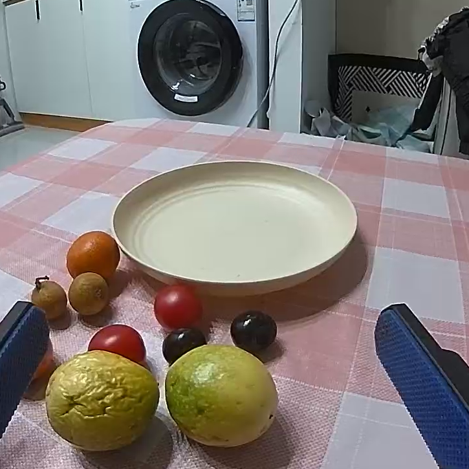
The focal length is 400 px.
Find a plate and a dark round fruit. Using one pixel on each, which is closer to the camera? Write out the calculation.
Plate: at (238, 228), depth ~ 33.4 cm
Dark round fruit: at (252, 330), depth ~ 20.9 cm
Comparison: 20.9 < 33.4
Answer: dark round fruit
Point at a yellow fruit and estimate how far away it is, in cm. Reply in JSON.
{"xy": [87, 292], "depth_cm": 23.8}
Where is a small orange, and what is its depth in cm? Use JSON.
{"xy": [94, 251], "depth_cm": 26.5}
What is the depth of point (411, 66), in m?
1.59
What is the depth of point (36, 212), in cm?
39.0
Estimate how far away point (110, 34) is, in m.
1.85
